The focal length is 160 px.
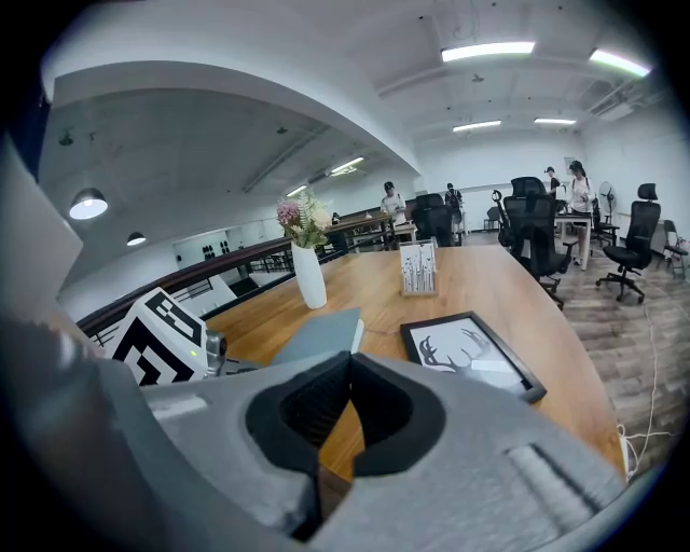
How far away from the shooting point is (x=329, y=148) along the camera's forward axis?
3883 mm

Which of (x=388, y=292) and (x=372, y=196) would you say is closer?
(x=388, y=292)

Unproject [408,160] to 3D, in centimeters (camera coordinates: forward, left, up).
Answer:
(337.5, -142.5, 272.6)

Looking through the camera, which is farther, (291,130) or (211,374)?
(291,130)

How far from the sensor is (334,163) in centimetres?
493.4

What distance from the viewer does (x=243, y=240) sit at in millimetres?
4799

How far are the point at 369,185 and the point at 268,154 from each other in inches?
134.49

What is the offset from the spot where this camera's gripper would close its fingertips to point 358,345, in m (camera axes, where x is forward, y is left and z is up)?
(0.182, -0.024, -0.083)

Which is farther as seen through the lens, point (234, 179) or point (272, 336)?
point (234, 179)

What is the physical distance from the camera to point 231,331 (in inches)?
16.44

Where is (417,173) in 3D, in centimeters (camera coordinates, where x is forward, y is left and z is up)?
(422.4, -204.3, 297.0)

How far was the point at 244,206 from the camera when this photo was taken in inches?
187.40

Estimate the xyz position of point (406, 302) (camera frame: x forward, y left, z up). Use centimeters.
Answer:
(40.3, -14.9, -7.7)

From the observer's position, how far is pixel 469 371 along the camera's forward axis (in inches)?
6.71

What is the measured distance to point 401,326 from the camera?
0.30 m

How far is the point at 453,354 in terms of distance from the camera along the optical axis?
0.21m

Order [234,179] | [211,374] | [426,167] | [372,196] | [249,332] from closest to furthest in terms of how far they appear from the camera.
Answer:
[211,374]
[249,332]
[234,179]
[426,167]
[372,196]

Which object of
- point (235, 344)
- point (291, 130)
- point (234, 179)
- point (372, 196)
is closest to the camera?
point (235, 344)

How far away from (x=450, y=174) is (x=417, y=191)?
115.2 centimetres

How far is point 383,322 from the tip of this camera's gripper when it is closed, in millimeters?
258

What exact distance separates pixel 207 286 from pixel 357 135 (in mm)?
5263

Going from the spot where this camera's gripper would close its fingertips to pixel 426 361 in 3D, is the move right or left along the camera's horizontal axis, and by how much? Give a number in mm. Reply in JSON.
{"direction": "right", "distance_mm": 121}

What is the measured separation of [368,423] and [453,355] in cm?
19.4

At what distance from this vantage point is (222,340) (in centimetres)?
13.2

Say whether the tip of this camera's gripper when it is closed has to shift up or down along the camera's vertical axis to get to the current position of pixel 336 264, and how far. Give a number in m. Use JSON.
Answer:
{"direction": "up", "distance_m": 0.100}

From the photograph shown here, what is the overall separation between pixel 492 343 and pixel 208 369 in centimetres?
36.6

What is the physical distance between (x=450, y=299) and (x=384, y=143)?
9.543 ft
